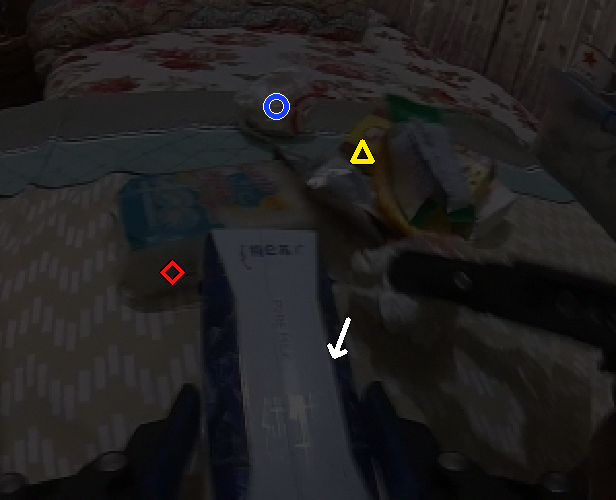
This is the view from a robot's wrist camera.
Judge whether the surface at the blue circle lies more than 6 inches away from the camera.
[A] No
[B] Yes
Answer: [B] Yes
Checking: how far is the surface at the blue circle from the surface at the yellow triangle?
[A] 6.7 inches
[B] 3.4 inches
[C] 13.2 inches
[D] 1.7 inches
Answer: [B] 3.4 inches
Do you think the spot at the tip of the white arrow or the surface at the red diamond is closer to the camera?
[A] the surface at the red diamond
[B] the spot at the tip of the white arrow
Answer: [B] the spot at the tip of the white arrow
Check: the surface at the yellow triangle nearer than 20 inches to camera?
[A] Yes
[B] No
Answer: [A] Yes
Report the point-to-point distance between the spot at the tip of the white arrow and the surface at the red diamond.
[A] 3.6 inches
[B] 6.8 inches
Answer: [A] 3.6 inches
